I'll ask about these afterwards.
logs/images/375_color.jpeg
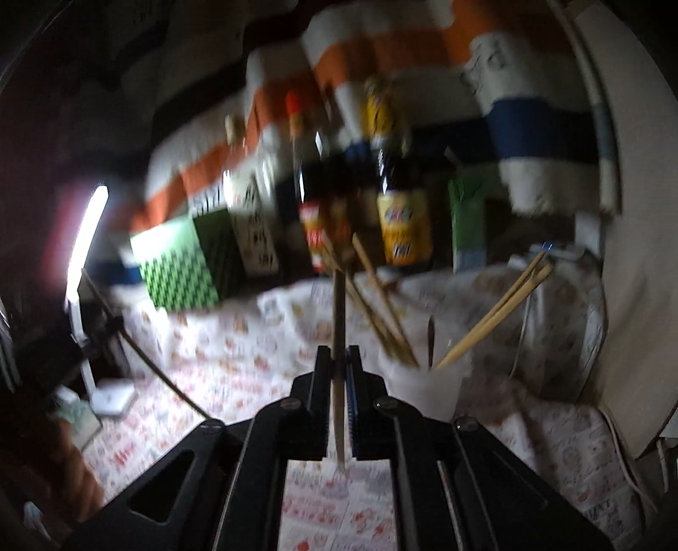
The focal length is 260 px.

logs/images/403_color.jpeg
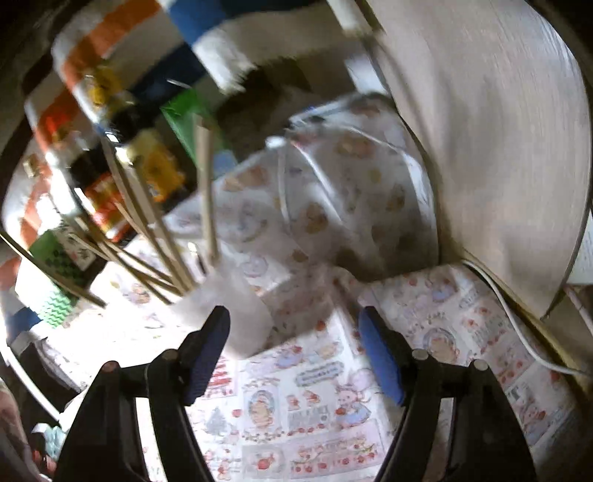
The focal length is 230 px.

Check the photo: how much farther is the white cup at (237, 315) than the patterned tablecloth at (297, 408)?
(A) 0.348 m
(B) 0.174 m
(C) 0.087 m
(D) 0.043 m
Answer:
(D) 0.043 m
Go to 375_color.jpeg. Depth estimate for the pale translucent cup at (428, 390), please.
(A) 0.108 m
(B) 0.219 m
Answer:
(B) 0.219 m
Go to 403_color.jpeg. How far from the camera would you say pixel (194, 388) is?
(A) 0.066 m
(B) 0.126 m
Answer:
(A) 0.066 m
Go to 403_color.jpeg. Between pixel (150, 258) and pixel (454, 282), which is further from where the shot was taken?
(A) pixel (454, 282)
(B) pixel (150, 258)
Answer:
(B) pixel (150, 258)
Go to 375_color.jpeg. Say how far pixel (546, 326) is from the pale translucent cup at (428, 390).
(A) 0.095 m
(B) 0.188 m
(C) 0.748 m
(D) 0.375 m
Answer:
(B) 0.188 m
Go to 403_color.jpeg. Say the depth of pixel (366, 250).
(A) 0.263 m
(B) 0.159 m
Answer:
(A) 0.263 m
